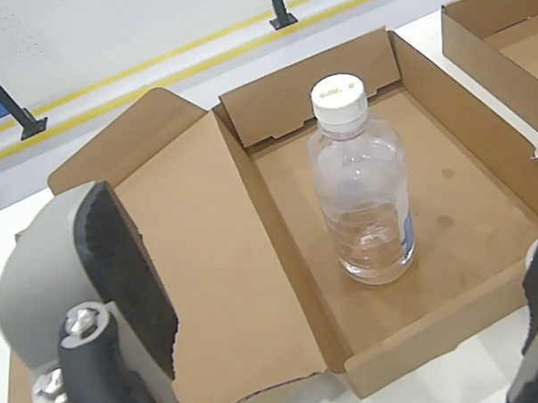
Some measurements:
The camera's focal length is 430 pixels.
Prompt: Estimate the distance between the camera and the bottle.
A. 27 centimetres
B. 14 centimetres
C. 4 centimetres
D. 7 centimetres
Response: A

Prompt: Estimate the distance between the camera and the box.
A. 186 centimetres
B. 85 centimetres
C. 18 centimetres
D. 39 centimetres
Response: D

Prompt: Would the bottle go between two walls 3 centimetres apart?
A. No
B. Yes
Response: A

